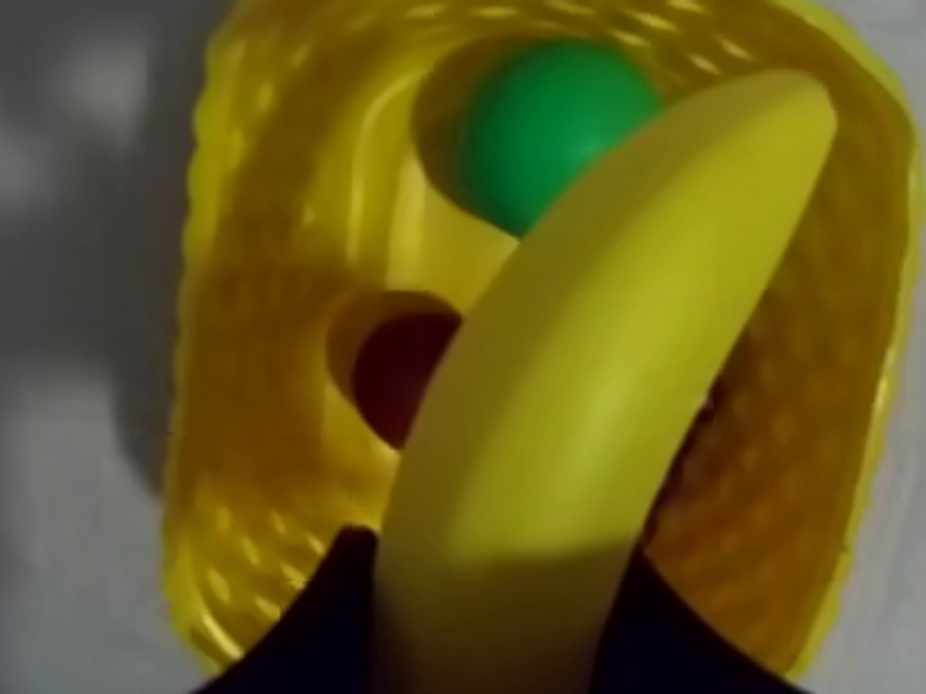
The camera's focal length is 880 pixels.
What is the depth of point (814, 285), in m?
0.237
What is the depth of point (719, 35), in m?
0.236
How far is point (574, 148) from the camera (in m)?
0.251
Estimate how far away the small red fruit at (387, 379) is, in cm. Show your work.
Real size ≈ 4.3 cm
Endpoints: (366, 424), (422, 306)
Apparent size = sqrt((422 - 366)^2 + (424 - 306)^2) = 131 px
Depth = focal length * real size / apparent size = 880 * 4.3 / 131 = 28.9 cm
